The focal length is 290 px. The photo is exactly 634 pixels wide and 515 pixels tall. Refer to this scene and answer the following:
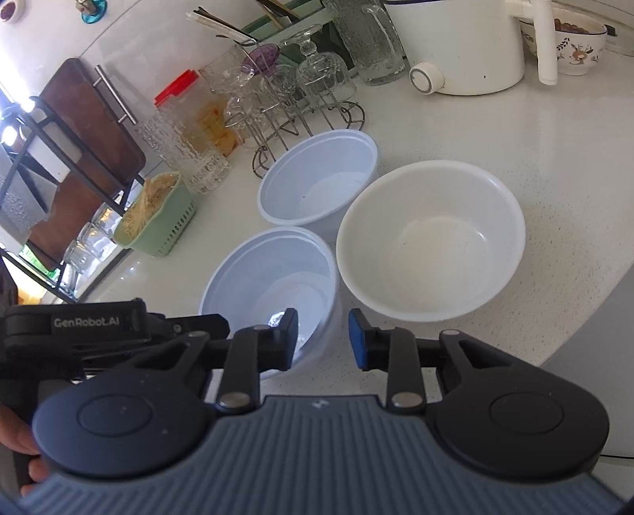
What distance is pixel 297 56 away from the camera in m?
0.332

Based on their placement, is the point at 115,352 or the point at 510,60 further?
the point at 510,60

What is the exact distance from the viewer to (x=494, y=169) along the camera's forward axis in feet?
0.732

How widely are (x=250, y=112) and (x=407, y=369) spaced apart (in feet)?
1.206

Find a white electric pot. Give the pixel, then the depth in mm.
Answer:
(460,44), 239 mm

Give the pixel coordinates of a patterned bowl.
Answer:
[575,44]

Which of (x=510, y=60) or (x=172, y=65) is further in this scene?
(x=172, y=65)

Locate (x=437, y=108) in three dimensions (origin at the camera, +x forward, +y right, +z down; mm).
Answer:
(307, 139, -161)

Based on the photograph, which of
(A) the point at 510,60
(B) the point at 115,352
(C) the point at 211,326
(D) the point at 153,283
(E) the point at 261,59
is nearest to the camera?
(B) the point at 115,352

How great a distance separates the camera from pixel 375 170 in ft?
0.728

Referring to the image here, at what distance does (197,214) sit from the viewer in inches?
16.05

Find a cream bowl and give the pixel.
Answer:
(432, 238)

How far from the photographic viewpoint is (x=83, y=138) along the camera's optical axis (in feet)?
1.277

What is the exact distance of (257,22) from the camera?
0.410 meters

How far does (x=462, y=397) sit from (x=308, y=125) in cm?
40.5

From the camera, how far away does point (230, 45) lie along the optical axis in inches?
17.06

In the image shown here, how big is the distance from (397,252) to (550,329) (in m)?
0.129

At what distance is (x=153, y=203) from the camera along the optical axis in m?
0.334

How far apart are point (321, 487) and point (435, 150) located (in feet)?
0.961

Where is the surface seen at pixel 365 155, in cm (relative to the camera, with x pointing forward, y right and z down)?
(26.5, 4.2, -8.3)
